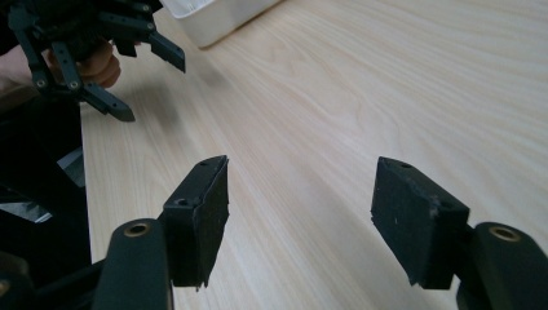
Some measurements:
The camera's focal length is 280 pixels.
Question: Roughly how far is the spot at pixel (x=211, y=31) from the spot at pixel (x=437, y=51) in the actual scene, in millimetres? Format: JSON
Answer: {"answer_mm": 258}

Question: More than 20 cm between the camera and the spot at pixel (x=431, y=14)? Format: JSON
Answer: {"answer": true}

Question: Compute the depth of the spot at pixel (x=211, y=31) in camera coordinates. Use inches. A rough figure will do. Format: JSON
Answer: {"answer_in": 14}

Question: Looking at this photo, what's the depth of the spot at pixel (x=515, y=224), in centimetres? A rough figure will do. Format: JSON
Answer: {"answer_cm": 15}

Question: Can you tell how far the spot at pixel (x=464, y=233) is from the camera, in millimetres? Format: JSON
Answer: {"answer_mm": 69}

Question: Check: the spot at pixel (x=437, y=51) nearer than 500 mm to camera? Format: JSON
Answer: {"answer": true}

